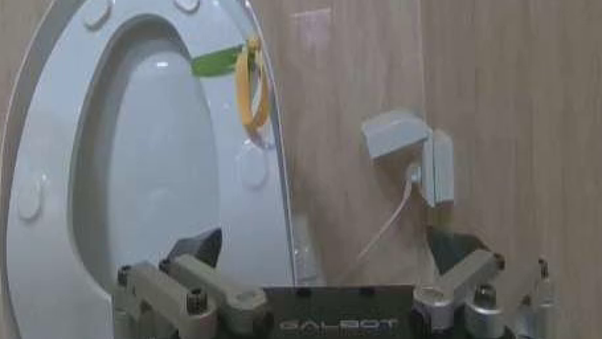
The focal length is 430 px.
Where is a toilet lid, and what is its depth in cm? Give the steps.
Position in the image: (130, 155)
Edge pixels: (1, 165), (280, 132)
Apparent size = sqrt((280 - 1)^2 + (165 - 132)^2) = 281 px
Real size: about 37.6 cm
Depth = focal length * real size / apparent size = 430 * 37.6 / 281 = 57.5 cm
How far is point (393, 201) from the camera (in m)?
0.940
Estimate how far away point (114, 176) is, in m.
0.631
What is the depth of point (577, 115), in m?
0.441
